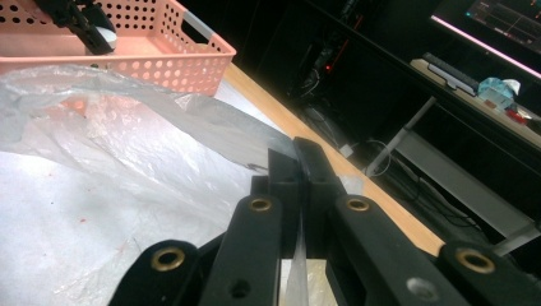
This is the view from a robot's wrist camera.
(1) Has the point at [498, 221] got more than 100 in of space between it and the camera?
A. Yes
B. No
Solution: B
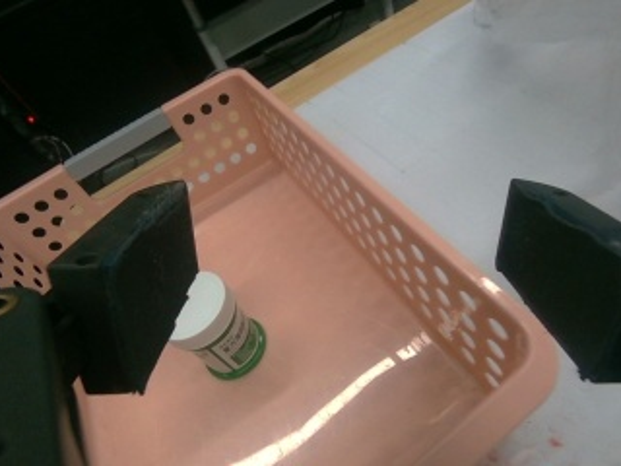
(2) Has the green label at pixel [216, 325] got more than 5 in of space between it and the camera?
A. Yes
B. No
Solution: A
